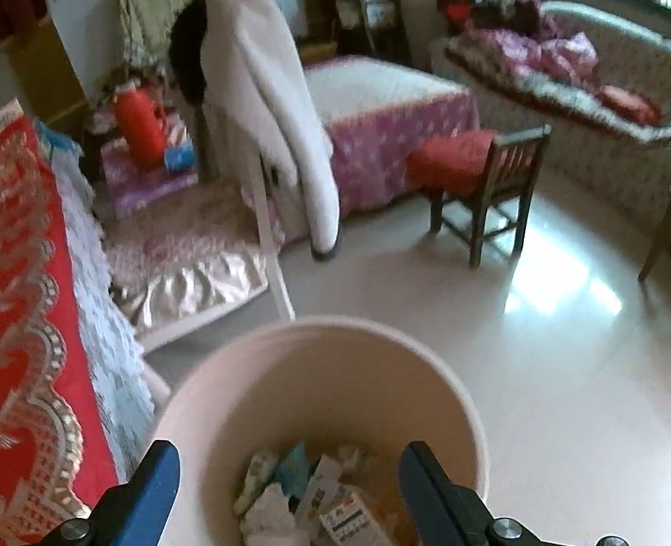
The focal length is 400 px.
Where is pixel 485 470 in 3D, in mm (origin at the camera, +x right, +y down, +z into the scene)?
(110, 132, 244)

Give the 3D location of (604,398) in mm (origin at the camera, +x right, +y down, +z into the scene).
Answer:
(838, 328, 984)

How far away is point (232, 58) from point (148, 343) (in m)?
0.597

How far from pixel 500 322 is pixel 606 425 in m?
0.481

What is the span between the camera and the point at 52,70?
1.943 m

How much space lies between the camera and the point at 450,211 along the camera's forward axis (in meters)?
1.592

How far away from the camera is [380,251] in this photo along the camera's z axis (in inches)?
58.84

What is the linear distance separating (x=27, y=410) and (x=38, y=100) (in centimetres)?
276.3

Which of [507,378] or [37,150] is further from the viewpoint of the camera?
[507,378]

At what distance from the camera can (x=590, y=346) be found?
1124mm

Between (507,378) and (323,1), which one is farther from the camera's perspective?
(323,1)

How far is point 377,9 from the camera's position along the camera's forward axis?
102.12 inches

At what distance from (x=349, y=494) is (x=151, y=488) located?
0.351 meters

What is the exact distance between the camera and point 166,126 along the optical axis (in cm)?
126.6

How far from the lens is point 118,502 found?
2.83 inches

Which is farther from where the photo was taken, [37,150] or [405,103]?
[405,103]

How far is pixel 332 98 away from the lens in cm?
157.8

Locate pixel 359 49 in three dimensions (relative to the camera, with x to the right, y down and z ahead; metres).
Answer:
(0.237, -1.755, 2.803)

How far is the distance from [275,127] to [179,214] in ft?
1.497

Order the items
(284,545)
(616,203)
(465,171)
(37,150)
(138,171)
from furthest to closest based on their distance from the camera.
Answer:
(616,203)
(138,171)
(465,171)
(37,150)
(284,545)

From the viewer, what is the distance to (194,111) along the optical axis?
0.994 metres

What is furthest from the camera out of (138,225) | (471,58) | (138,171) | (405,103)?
(471,58)

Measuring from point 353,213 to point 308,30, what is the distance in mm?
2100
